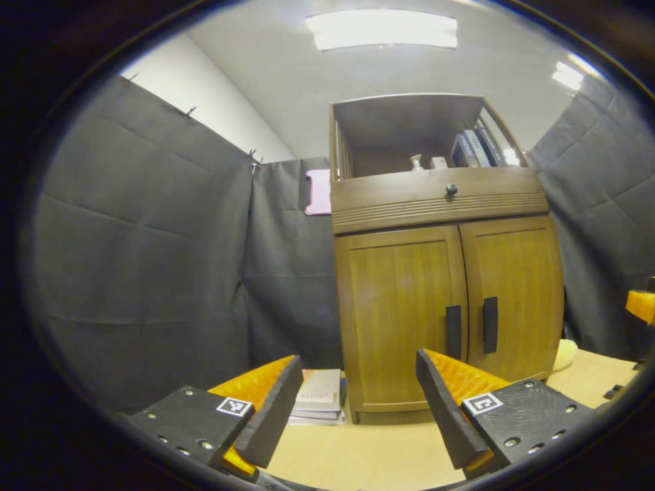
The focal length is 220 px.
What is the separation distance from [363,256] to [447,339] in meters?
0.255

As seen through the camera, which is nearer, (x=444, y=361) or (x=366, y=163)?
(x=444, y=361)

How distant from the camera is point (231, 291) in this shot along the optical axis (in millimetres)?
1086

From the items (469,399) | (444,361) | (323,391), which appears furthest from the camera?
(323,391)

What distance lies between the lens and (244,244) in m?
1.185

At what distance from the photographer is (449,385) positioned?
76 millimetres

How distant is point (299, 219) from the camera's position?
3.825 feet

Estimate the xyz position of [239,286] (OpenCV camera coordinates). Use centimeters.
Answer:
(-49.3, 24.8, 112.0)

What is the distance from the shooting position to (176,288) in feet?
2.641

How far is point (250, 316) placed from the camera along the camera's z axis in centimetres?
107.7

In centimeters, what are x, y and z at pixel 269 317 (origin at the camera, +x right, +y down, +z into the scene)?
(-31.6, 42.4, 106.6)

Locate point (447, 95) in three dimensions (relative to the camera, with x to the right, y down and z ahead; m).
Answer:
(0.410, -0.635, 0.521)

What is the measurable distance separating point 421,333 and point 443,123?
873 millimetres

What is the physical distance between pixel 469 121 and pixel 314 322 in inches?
49.78

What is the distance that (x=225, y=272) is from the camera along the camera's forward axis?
3.587 ft

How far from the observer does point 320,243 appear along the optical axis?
111.8cm

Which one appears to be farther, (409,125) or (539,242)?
(409,125)

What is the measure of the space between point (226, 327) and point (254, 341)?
17.5 cm

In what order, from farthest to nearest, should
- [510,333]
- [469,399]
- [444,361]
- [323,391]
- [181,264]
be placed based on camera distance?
[181,264]
[323,391]
[510,333]
[444,361]
[469,399]

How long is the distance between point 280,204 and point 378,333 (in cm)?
102.3

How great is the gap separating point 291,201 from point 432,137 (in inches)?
32.74

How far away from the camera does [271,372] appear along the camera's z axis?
11.2cm

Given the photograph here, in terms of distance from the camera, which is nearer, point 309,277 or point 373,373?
point 373,373
